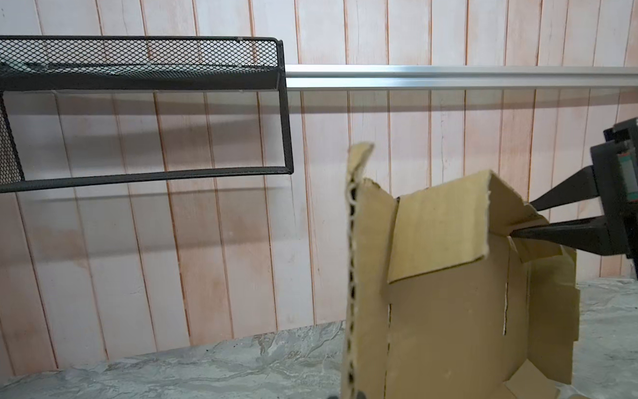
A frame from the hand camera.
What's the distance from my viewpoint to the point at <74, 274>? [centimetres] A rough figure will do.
50

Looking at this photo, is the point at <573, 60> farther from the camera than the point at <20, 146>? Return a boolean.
true

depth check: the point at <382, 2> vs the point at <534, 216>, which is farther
point at <382, 2>

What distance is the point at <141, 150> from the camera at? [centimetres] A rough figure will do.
50

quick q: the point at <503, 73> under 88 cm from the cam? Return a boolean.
true

